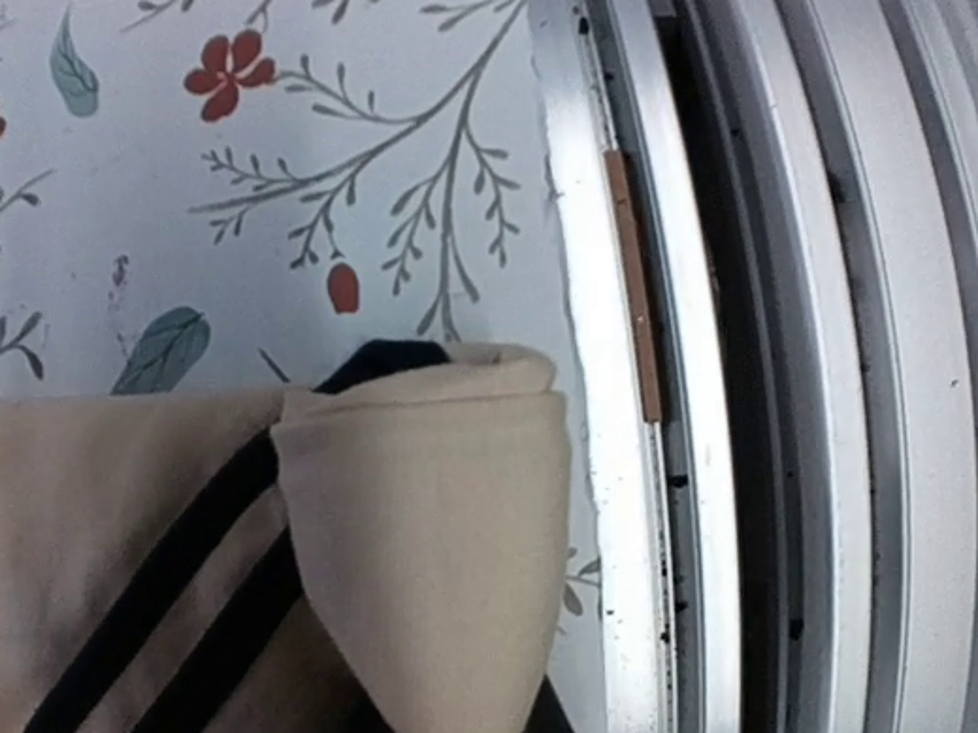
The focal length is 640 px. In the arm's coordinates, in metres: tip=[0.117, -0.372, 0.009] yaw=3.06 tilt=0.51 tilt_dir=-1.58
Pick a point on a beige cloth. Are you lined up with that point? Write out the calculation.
Beige cloth: at (421, 483)
Spot straight below the gripper: (458, 685)
Error right in the picture: about -0.003 m
Error up in the picture: about 0.037 m
Picture right, in the arm's axes = (cos(yaw), sin(yaw)) = (cos(3.06), sin(3.06)) = (-0.997, 0.082)
Picture up, in the arm's axes = (-sin(yaw), cos(yaw)) = (-0.082, -0.997)
Move = error right * picture right + error up * picture up = -0.003 * (-0.997, 0.082) + 0.037 * (-0.082, -0.997) = (0.000, -0.037) m
Target = tip + move = (0.117, -0.372) + (0.000, -0.037) = (0.117, -0.409) m
Distance to move = sqrt(0.000^2 + (-0.037)^2) = 0.037 m
Lined up (within 0.02 m)? 0.037 >= 0.02, so no
